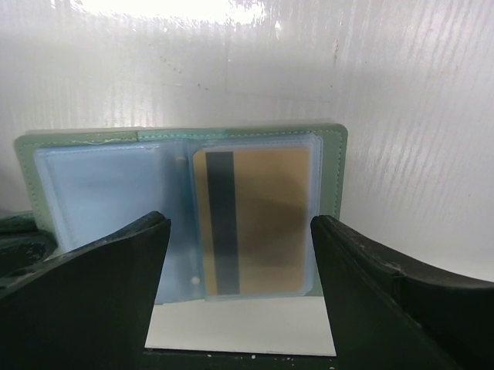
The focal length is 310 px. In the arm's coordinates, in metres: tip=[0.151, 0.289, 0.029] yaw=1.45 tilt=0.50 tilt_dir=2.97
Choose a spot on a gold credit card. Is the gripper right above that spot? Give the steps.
Gold credit card: pixel (252, 190)
Going straight down, the gripper lands at: (242, 212)
Gap right in the image: about 0.005 m
Gap up in the image: about 0.012 m
Image right, in the arm's axes = (cos(yaw), sin(yaw)) = (cos(1.45), sin(1.45)) = (0.121, 0.993)
Image up, in the arm's axes = (-sin(yaw), cos(yaw)) = (-0.993, 0.121)
Move = gap right * image right + gap up * image up = 0.005 * (0.121, 0.993) + 0.012 * (-0.993, 0.121) = (-0.011, 0.006) m
Goal = tip + move = (0.151, 0.289) + (-0.011, 0.006) = (0.140, 0.295) m
Distance to move = sqrt((-0.011)^2 + 0.006^2) = 0.013 m
Lined up (within 0.02 m)? 0.013 < 0.02, so yes
